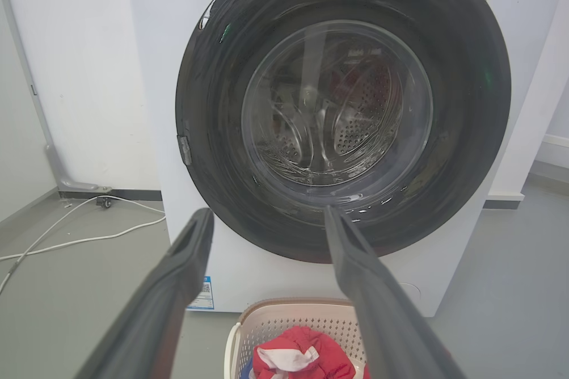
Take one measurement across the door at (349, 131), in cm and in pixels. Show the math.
Actual span ≈ 48.8 cm
Endpoints: (177, 131), (504, 131)
Span in pixels = 504 − 177 = 327 px
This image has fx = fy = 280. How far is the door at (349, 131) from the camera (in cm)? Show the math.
Depth = focal length × actual span / span in pixels = 280 × 48.8 / 327 = 41.8 cm
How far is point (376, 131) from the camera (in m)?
0.501
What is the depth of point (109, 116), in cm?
104.2
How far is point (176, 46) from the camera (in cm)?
40.3
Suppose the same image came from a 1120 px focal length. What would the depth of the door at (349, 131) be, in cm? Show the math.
Depth = focal length × actual span / span in pixels = 1120 × 48.8 / 327 = 167.1 cm
